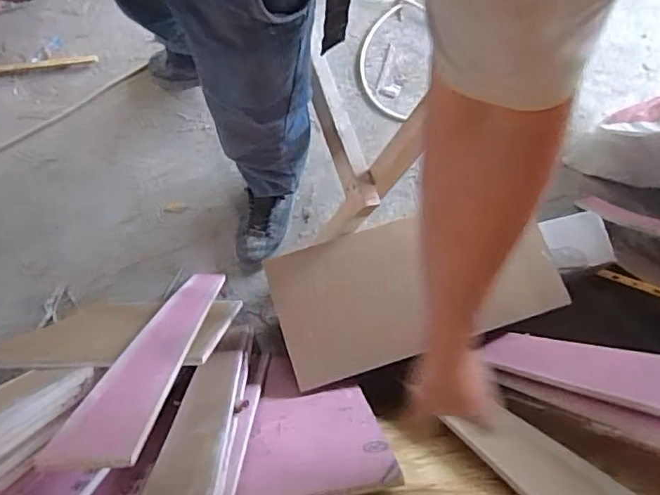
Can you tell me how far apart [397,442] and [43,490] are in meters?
0.42

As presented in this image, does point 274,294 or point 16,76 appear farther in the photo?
point 16,76

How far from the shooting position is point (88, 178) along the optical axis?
1.28 meters

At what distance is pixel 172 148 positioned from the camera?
127.7 cm

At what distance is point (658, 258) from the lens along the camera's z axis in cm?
118.6

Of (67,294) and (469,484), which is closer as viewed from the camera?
(469,484)

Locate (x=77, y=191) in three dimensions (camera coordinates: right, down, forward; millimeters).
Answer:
(-584, -129, 1278)

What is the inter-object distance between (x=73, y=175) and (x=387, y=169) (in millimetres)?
814

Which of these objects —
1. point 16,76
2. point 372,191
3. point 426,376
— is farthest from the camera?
point 16,76

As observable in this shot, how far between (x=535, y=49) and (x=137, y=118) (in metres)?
1.20

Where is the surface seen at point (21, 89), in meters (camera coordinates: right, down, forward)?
(-0.738, -0.377, 1.316)

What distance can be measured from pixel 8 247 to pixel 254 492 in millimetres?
904

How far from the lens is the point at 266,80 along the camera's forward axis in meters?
0.62

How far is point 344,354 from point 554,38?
29.59 inches

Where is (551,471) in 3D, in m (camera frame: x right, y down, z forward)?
(0.215, 0.218, 0.558)

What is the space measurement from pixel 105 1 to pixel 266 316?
88.8 cm

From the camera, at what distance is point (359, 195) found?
2.848ft

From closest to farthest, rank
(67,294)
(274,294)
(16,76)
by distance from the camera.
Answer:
(274,294) → (67,294) → (16,76)

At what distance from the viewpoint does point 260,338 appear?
1.17 meters

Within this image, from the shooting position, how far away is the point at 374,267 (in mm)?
988

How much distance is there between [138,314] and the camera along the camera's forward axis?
46.40 inches

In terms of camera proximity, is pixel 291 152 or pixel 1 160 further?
pixel 1 160

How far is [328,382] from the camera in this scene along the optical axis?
92.6cm
